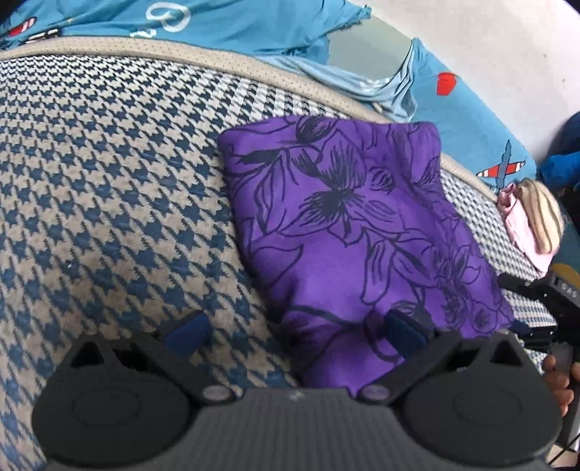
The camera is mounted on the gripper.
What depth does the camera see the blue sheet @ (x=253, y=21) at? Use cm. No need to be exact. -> 28
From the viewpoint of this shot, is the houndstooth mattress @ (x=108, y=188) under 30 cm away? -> Yes
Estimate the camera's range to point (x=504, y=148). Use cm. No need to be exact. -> 48
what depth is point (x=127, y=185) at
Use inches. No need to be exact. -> 7
